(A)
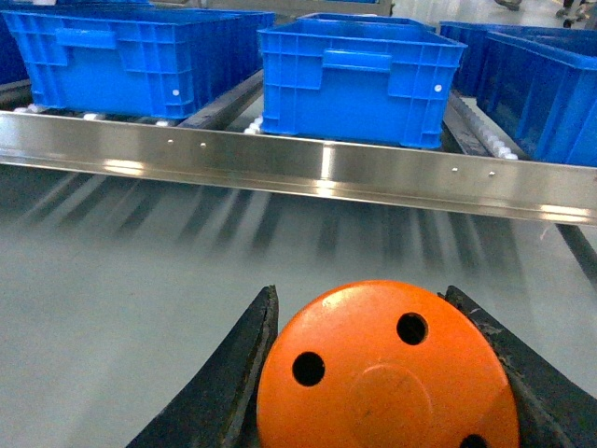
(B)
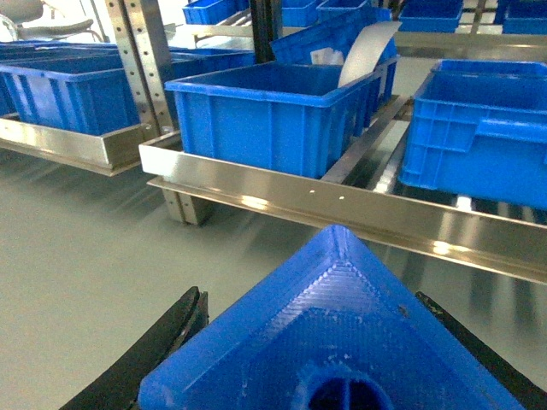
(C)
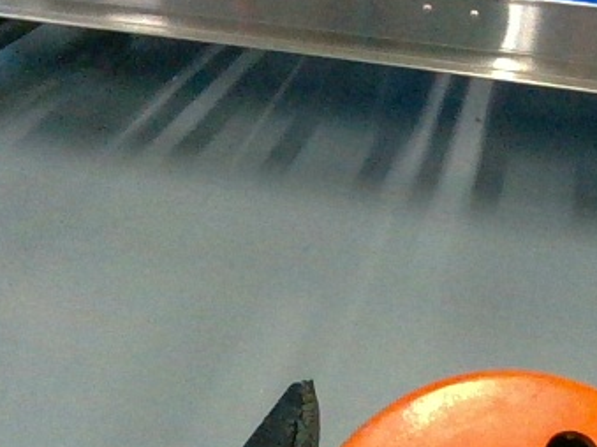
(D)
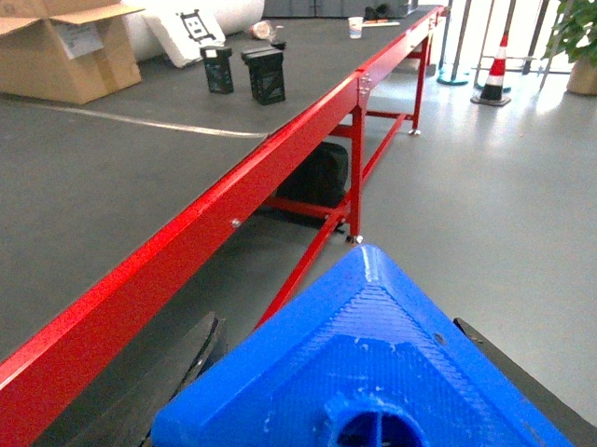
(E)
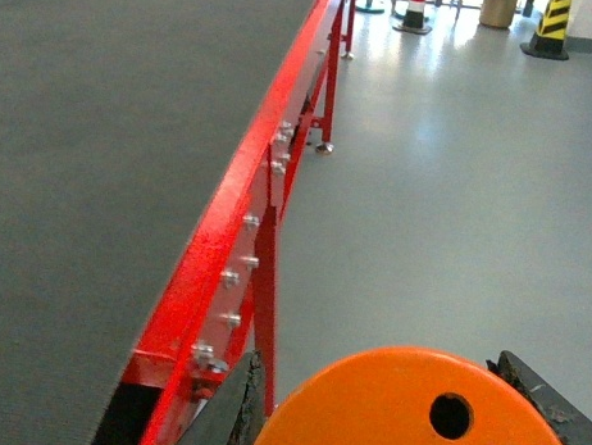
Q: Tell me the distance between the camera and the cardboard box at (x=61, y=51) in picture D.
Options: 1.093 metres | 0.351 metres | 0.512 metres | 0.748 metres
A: 1.093 metres
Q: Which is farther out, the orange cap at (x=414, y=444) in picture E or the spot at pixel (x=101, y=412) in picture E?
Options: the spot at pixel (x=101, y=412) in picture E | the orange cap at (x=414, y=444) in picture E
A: the spot at pixel (x=101, y=412) in picture E
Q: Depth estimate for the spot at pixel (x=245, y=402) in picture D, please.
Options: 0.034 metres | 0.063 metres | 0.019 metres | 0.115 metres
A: 0.063 metres
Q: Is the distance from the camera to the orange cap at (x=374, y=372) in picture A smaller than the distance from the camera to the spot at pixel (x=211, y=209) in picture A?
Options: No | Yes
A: Yes
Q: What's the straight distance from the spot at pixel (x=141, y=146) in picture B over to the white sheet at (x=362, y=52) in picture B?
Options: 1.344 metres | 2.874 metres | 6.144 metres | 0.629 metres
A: 0.629 metres
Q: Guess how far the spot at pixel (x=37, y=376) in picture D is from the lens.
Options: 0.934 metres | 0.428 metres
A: 0.428 metres
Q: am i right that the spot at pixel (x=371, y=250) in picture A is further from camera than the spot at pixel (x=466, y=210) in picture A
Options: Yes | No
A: Yes
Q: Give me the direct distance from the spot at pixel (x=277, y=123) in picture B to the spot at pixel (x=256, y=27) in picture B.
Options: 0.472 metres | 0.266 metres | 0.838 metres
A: 0.838 metres
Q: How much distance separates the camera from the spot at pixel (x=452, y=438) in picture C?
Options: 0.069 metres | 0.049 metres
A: 0.069 metres
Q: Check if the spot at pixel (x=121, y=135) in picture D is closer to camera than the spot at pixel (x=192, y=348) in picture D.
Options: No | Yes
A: No
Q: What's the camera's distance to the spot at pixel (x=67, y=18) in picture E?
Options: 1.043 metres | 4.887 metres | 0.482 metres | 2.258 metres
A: 1.043 metres
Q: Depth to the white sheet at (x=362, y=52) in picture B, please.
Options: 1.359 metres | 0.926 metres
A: 0.926 metres
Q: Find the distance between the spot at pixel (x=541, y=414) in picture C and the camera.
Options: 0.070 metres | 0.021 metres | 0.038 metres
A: 0.070 metres
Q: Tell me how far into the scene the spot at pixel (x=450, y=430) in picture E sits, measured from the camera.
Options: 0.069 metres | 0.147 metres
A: 0.069 metres
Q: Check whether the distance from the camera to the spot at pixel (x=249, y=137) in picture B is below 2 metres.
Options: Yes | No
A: Yes
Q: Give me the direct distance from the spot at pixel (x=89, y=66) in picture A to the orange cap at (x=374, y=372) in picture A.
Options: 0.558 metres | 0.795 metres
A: 0.795 metres
